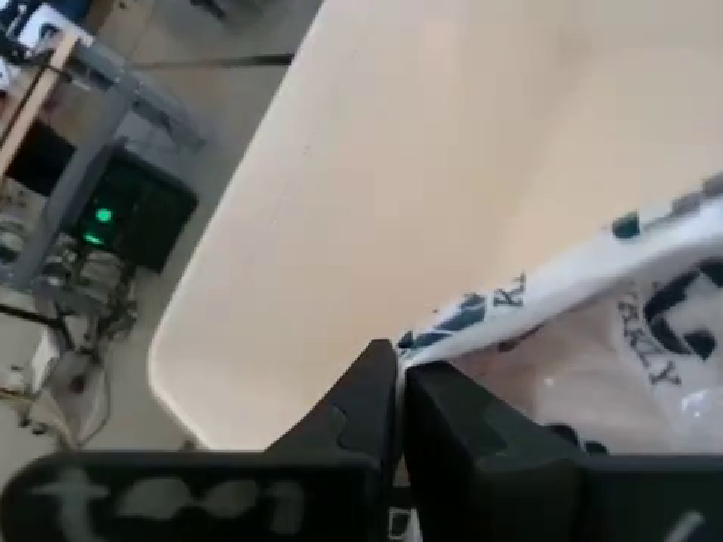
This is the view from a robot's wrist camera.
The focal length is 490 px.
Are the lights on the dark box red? No, they're green.
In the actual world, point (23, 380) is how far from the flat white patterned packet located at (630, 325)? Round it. 3.2 m
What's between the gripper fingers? The edge of a white plastic package with dark printing is between them.
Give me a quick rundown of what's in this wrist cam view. Black gripper fingers at the bottom are pinching the edge of a printed white plastic package above a pale, round-cornered surface. Off to the left there's a grey metal frame and a dark box with green lights near a tangle of cables on the floor. The image is a bit blurry.
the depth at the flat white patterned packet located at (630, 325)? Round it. 0.1 m
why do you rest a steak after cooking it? So it holds onto more of its juices
